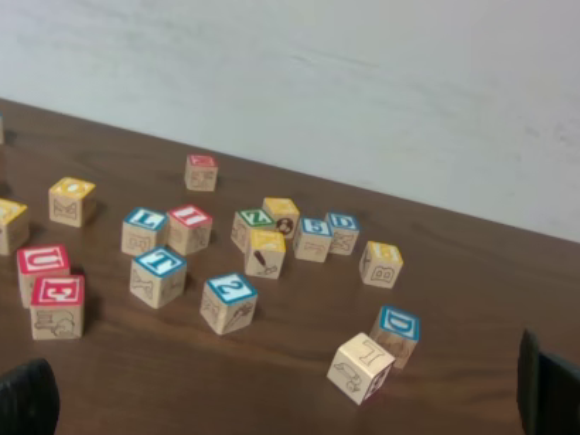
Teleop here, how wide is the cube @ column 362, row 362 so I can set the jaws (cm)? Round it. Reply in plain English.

About 4 centimetres across.

